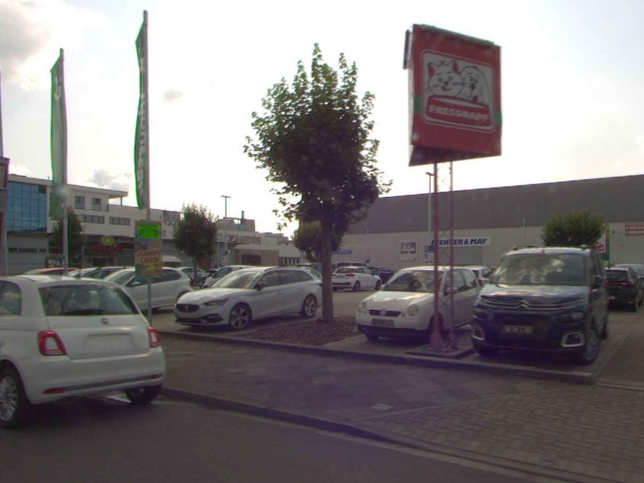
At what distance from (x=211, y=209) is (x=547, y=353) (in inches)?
1402

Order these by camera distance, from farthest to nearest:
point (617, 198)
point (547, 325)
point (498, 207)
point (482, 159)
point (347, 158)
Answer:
point (498, 207) → point (617, 198) → point (347, 158) → point (482, 159) → point (547, 325)

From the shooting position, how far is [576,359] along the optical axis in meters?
7.00

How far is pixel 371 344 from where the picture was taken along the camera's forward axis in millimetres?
9579

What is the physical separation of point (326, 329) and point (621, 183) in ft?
183

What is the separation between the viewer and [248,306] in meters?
12.3

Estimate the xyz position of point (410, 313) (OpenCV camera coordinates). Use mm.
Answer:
(1662, 1297, 9048)

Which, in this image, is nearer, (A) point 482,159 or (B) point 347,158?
(A) point 482,159

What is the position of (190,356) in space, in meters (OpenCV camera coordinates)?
(-2.27, 1.93, 8.75)

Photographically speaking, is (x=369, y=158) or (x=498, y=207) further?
(x=498, y=207)

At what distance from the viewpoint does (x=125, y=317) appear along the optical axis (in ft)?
19.4

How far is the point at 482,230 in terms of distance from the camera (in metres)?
63.9

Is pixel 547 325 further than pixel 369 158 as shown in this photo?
No

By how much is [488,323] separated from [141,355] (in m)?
4.81

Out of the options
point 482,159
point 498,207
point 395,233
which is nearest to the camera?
point 482,159

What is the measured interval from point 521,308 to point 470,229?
60497mm

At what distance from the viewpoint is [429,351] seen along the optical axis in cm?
805

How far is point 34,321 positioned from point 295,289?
8674 mm

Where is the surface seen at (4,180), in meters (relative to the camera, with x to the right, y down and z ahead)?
(-5.94, -1.08, 9.97)

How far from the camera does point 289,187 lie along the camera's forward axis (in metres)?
12.5

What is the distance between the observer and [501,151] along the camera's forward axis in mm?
8254

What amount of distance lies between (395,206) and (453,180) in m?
64.3

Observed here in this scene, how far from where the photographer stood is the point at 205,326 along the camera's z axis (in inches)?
499
